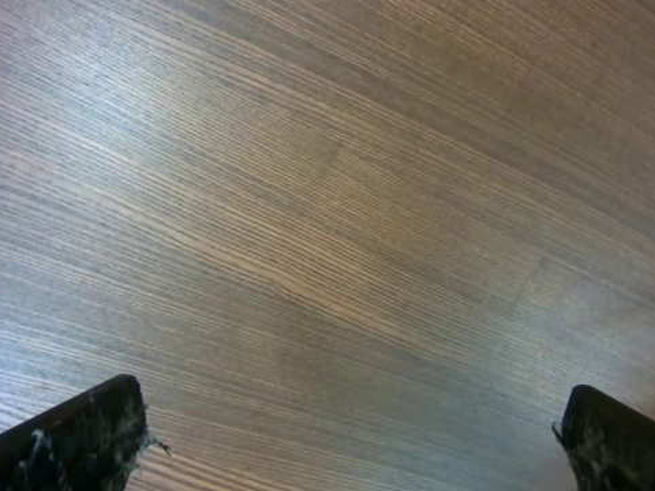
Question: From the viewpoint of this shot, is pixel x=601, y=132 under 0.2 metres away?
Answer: No.

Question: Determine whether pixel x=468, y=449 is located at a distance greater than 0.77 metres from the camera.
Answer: No.

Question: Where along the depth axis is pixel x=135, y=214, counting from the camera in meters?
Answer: Approximately 0.263 metres.

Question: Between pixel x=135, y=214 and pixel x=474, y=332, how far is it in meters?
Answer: Approximately 0.231 metres.

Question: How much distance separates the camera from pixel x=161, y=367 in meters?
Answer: Approximately 0.278 metres.

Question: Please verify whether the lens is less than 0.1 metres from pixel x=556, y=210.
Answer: No.

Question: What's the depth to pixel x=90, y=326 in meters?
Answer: Approximately 0.269 metres.

